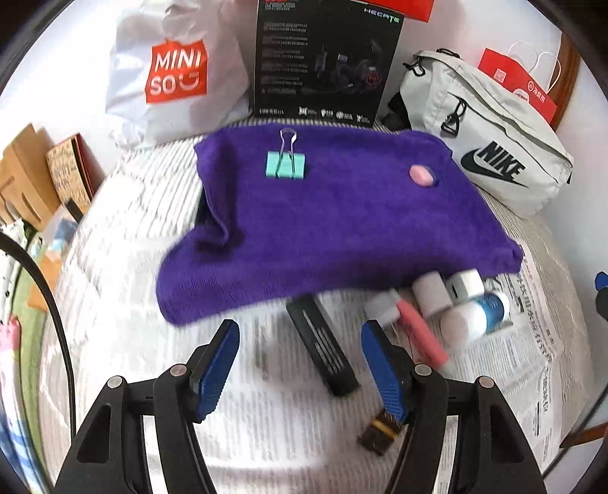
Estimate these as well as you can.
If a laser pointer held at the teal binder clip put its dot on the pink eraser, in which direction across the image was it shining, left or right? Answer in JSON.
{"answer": "right"}

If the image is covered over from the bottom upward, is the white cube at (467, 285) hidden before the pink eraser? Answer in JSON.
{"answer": "yes"}

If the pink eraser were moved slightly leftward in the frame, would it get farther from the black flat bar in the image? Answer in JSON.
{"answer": "no"}

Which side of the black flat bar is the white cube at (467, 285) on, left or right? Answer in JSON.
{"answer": "right"}

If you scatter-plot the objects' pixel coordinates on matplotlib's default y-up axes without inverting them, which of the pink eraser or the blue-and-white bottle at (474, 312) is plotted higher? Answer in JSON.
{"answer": "the blue-and-white bottle"}

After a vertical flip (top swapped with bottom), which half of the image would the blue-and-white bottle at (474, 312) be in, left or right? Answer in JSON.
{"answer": "right"}

